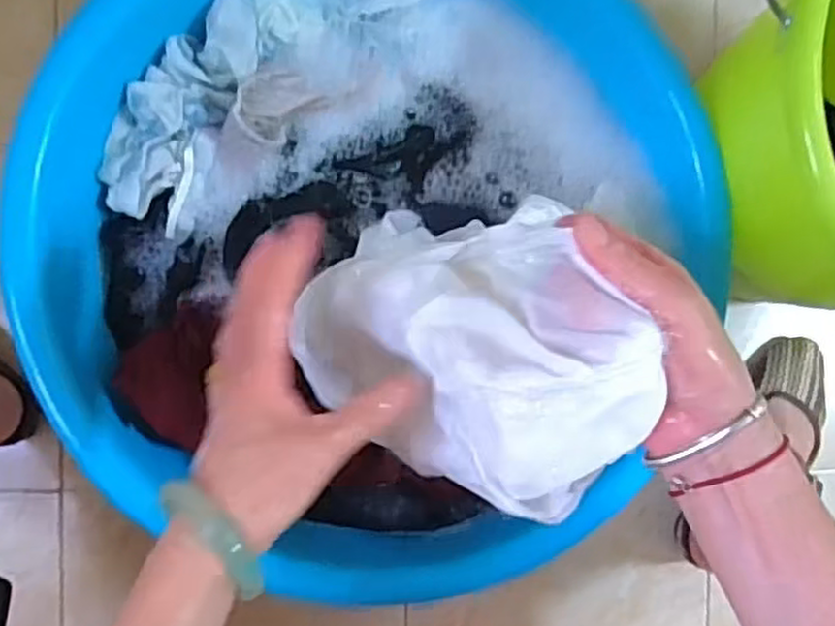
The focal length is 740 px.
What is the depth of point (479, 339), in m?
0.324
